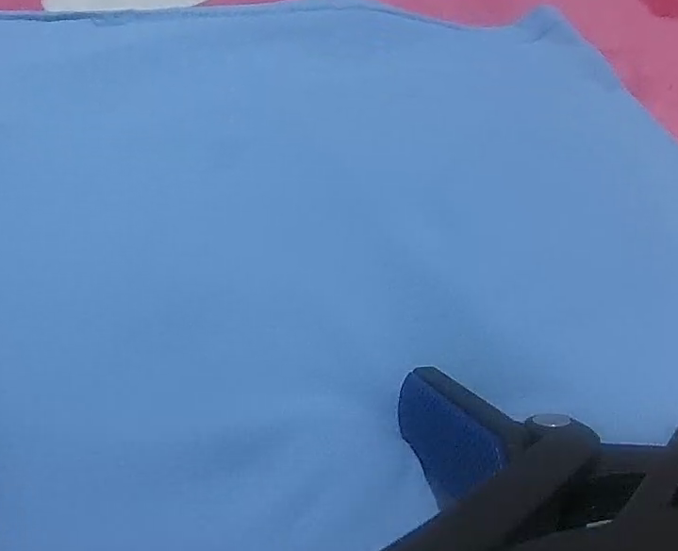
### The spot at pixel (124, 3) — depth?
32.6 centimetres

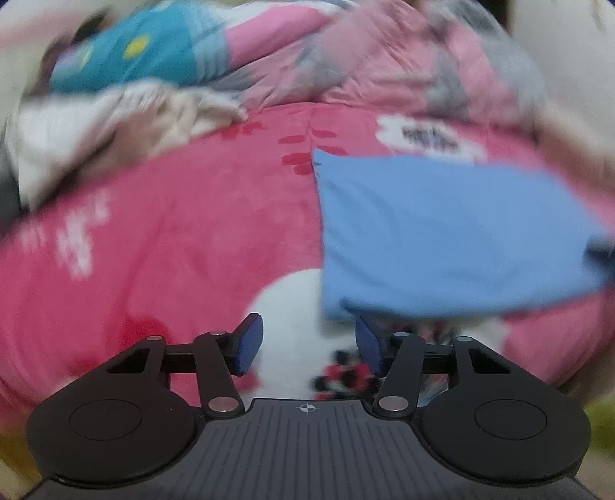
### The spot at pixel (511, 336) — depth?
17.8 centimetres

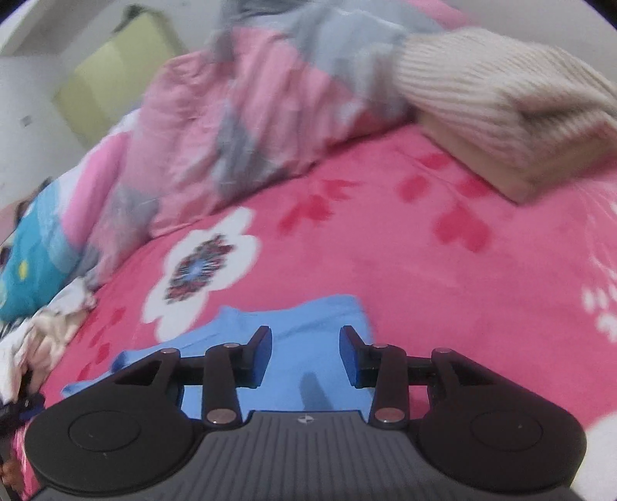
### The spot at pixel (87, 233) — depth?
61.9 centimetres

